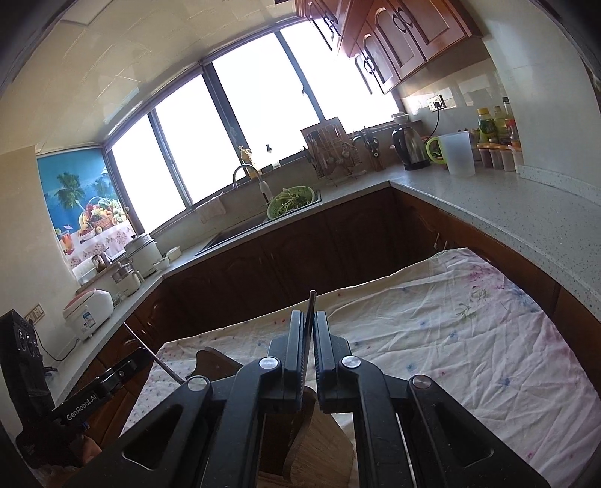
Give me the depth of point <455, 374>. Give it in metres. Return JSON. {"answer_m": 0.21}
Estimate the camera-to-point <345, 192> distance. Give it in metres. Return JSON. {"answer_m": 1.11}
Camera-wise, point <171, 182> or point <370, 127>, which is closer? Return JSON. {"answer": "point <370, 127>"}
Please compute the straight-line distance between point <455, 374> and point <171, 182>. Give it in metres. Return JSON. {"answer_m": 2.23}
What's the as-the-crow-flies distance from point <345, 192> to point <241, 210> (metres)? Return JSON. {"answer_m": 0.85}
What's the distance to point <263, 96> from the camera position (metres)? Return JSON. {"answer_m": 1.48}
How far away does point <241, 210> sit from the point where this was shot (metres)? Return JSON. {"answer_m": 1.64}
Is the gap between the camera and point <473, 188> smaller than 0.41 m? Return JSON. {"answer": false}
